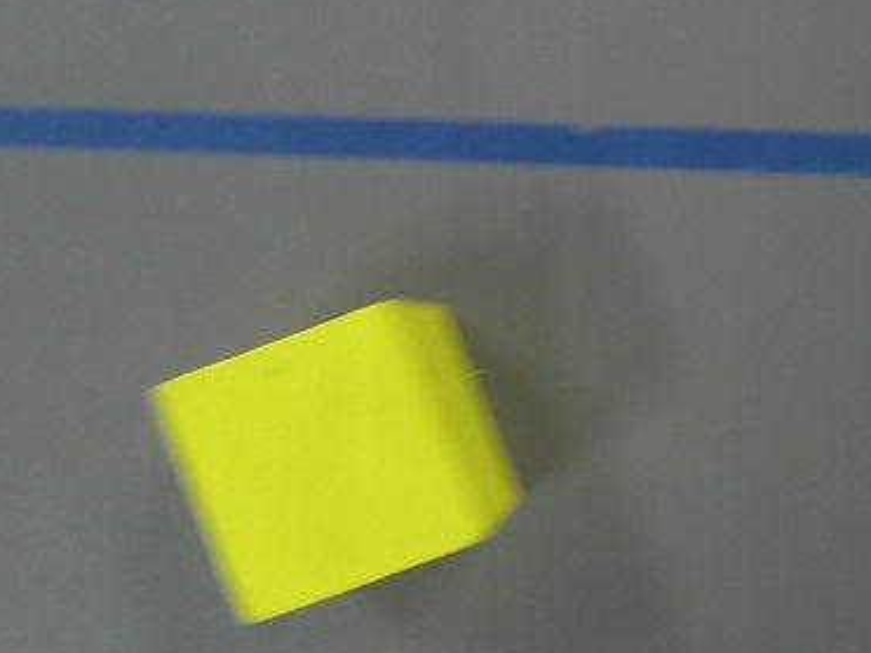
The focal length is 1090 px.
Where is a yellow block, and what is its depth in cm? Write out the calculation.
Pixel: (339, 447)
Edge pixels: (293, 334), (384, 576)
Size in pixels = sqrt((384 - 293)^2 + (576 - 334)^2) = 259 px
Real size: about 4.9 cm
Depth = focal length * real size / size in pixels = 1090 * 4.9 / 259 = 20.6 cm
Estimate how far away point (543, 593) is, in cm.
25.5
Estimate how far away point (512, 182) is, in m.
0.258
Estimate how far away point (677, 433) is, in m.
0.254
